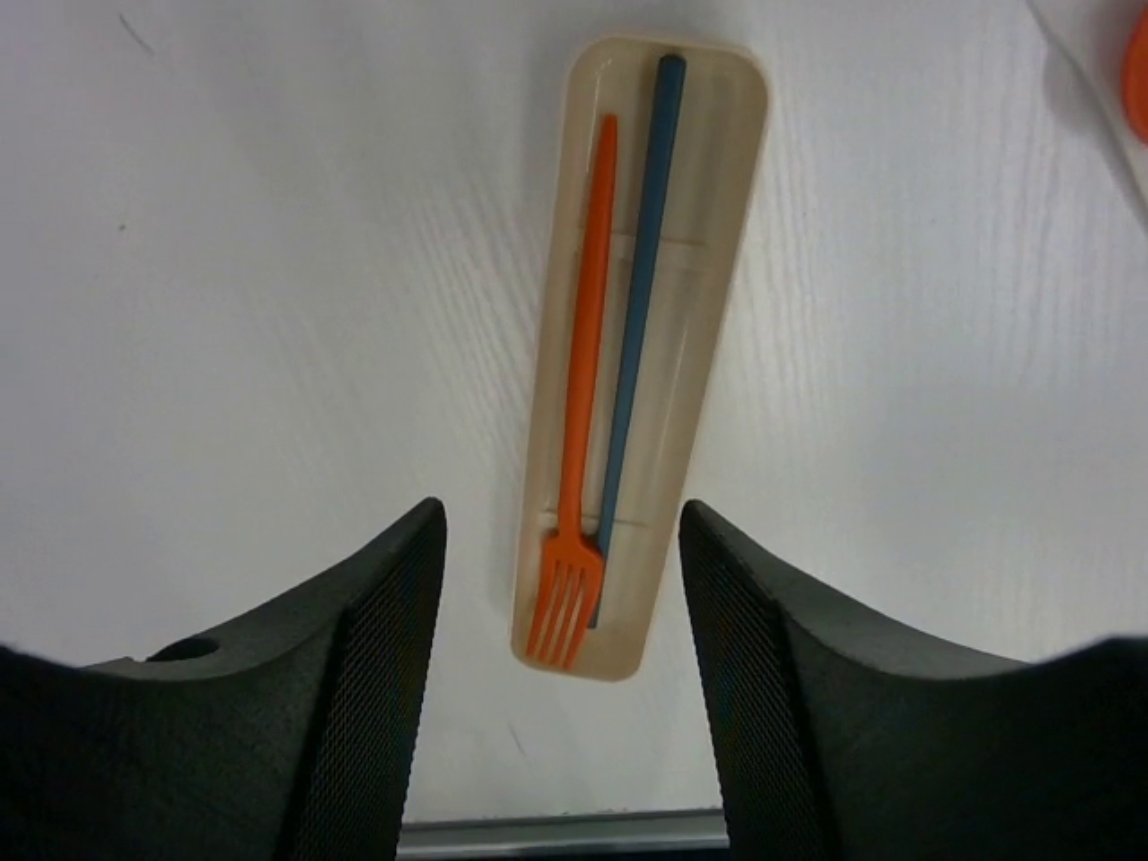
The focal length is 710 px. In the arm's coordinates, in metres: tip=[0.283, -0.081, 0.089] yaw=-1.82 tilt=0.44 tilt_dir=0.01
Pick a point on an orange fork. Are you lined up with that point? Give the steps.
Orange fork: pixel (578, 433)
Spot straight below the gripper: (590, 393)
Error right in the image ≈ -0.003 m
Error up in the image ≈ -0.013 m
Image right, in the arm's axes = (cos(yaw), sin(yaw)) = (cos(-1.82), sin(-1.82)) = (-0.247, -0.969)
Image up, in the arm's axes = (-sin(yaw), cos(yaw)) = (0.969, -0.247)
Move = error right · image right + error up · image up = -0.003 · (-0.247, -0.969) + (-0.013) · (0.969, -0.247) = (-0.012, 0.006) m
Target = tip + move = (0.283, -0.081) + (-0.012, 0.006) = (0.271, -0.075) m
Distance to move = √((-0.012)² + 0.006²) = 0.013 m
Lined up (within 0.02 m)? 0.013 < 0.02, so yes
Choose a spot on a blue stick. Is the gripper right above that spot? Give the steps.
Blue stick: pixel (637, 305)
Spot straight below the gripper: (590, 393)
Error right in the image ≈ 0.013 m
Error up in the image ≈ 0.027 m
Image right, in the arm's axes = (cos(yaw), sin(yaw)) = (cos(-1.82), sin(-1.82)) = (-0.247, -0.969)
Image up, in the arm's axes = (-sin(yaw), cos(yaw)) = (0.969, -0.247)
Move = error right · image right + error up · image up = 0.013 · (-0.247, -0.969) + 0.027 · (0.969, -0.247) = (0.023, -0.019) m
Target = tip + move = (0.283, -0.081) + (0.023, -0.019) = (0.306, -0.100) m
Distance to move = √(0.023² + (-0.019)²) = 0.030 m
Lined up (within 0.02 m)? 0.030 ≥ 0.02, so no
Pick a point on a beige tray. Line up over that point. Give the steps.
Beige tray: pixel (709, 269)
Spot straight below the gripper: (590, 393)
Error right in the image ≈ 0.033 m
Error up in the image ≈ 0.037 m
Image right, in the arm's axes = (cos(yaw), sin(yaw)) = (cos(-1.82), sin(-1.82)) = (-0.247, -0.969)
Image up, in the arm's axes = (-sin(yaw), cos(yaw)) = (0.969, -0.247)
Move = error right · image right + error up · image up = 0.033 · (-0.247, -0.969) + 0.037 · (0.969, -0.247) = (0.028, -0.041) m
Target = tip + move = (0.283, -0.081) + (0.028, -0.041) = (0.311, -0.122) m
Distance to move = √(0.028² + (-0.041)²) = 0.050 m
Already lined up (within 0.02 m)? 0.050 ≥ 0.02, so no
